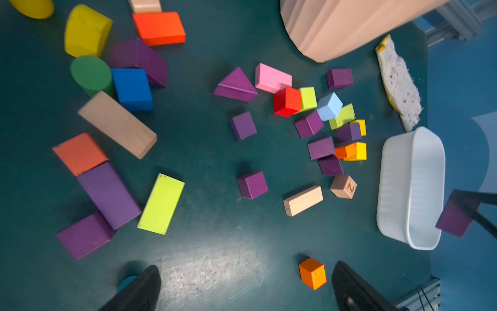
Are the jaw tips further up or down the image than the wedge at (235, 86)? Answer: In the image, the jaw tips appear further down.
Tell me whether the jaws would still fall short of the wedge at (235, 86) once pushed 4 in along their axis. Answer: Yes.
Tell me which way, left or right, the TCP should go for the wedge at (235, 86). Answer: To bring the tool in line with the wedge at (235, 86), nudge it left.
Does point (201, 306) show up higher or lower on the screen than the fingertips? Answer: In the image, point (201, 306) appears lower than the fingertips.
